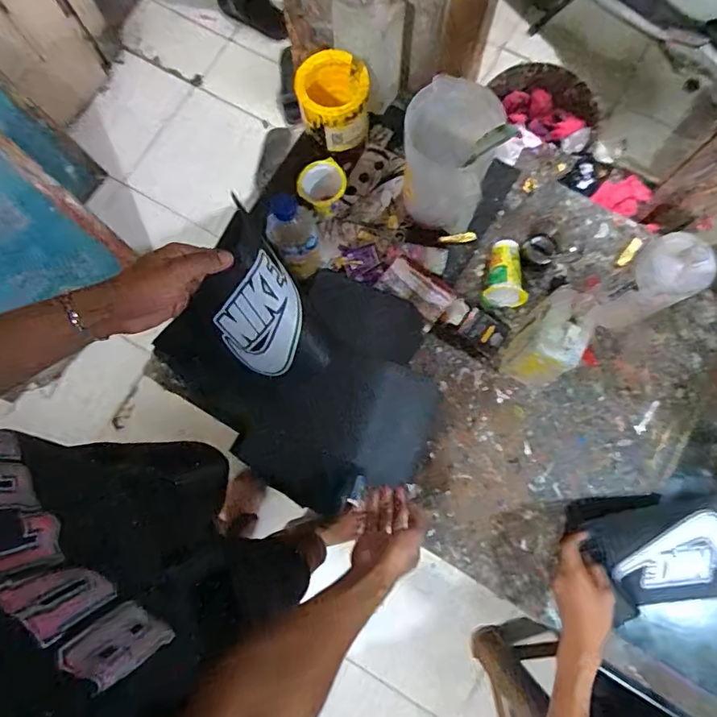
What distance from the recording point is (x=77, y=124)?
4.794 feet

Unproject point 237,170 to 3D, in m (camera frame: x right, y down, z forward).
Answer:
(-0.364, -0.565, 1.561)

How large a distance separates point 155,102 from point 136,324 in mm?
1320

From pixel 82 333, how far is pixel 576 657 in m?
0.681

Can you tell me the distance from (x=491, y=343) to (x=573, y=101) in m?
0.825

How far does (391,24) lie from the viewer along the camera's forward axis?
2.489 feet

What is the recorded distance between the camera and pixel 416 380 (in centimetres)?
83.1

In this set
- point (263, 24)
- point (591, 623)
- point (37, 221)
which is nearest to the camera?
point (591, 623)

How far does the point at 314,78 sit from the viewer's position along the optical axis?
822 millimetres

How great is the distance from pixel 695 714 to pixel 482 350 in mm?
606

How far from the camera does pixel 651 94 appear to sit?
1.509 m

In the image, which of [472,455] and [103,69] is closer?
[472,455]

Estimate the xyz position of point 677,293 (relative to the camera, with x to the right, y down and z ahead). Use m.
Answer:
(0.411, -0.084, 0.669)

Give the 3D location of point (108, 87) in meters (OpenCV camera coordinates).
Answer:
(-0.719, -0.779, 1.493)

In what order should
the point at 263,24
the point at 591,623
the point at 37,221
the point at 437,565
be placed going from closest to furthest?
the point at 591,623, the point at 37,221, the point at 437,565, the point at 263,24

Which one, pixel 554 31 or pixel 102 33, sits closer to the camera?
pixel 102 33

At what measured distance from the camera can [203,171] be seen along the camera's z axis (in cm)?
154.6

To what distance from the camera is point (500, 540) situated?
793mm

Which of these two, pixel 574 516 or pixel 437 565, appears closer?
pixel 574 516

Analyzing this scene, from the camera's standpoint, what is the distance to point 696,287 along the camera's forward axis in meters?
0.658

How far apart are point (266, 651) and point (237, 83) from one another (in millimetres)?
1635

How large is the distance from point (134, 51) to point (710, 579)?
74.31 inches

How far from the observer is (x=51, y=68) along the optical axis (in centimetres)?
134.8
